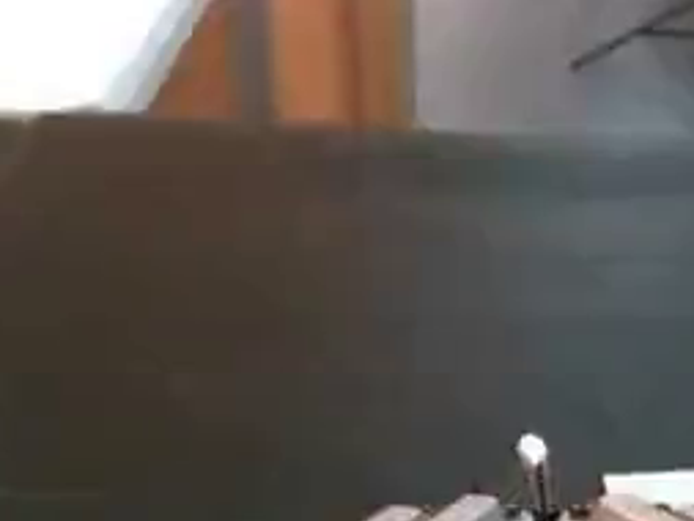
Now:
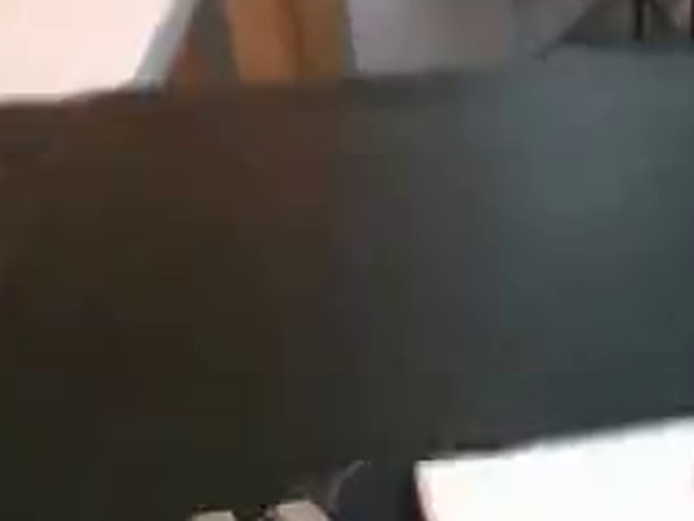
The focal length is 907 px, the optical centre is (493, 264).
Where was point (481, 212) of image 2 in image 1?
[615, 434]
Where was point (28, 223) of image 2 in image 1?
out of view
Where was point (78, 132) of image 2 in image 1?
[9, 177]
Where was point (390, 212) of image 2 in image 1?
[467, 413]
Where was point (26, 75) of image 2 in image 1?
out of view
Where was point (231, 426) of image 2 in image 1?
out of view
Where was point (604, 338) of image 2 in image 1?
out of view
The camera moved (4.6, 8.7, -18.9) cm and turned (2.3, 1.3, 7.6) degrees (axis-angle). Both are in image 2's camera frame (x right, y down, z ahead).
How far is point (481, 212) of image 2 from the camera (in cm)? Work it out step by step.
Match in image 1: (615, 434)
Lens distortion: small
With the camera's turn undone = (615, 434) rotated by (-2.3, -1.3, -7.6) degrees = (619, 455)
Disparity in y = 455 - 212 = 243 px
Pixels from centre = 455 - 264 = 191 px
Depth = (focal length × move down - pixels from centre × move ahead) / disparity = (907 × 8.7 - 191 × (-18.9)) / 243 = (7890.9 - (-3609.9)) / 243 = 11500.8 / 243 = 47.3 cm
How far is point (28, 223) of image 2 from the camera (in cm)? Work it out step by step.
Match in image 1: out of view, so can't triangulate
Estimated depth ≈ 47.3 cm
